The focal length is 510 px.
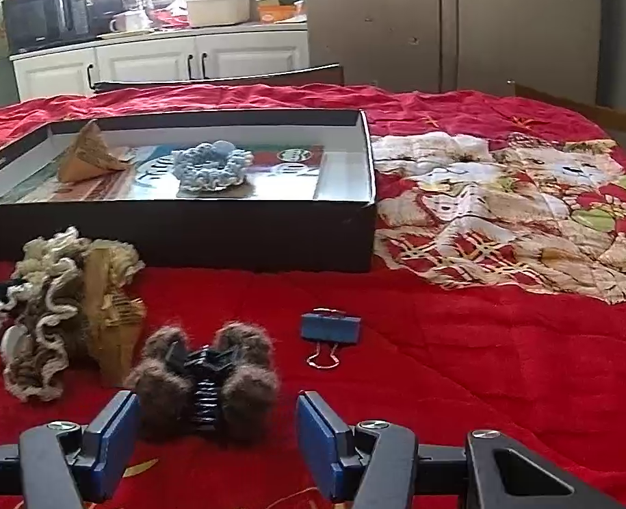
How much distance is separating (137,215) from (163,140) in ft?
0.718

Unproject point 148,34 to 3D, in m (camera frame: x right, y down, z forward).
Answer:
(-0.619, -0.881, 1.810)

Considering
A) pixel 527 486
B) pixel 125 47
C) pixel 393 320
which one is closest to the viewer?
pixel 527 486

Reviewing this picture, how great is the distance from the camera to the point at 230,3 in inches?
72.49

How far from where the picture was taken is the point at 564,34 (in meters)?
1.303

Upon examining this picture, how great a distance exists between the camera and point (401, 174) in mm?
411

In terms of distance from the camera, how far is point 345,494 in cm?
9.4

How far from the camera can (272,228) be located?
10.56 inches

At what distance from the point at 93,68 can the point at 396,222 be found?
1.977m

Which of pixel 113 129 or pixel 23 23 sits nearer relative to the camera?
pixel 113 129

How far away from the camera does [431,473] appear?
8.8cm

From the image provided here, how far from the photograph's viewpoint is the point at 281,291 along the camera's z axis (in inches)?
10.35

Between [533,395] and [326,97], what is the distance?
0.532m

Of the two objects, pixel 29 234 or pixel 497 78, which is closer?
pixel 29 234

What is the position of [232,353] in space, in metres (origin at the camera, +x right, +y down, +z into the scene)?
(-0.028, 0.036, 0.179)

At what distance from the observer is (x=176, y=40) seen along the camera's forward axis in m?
1.816

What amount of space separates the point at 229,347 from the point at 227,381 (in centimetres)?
1.9
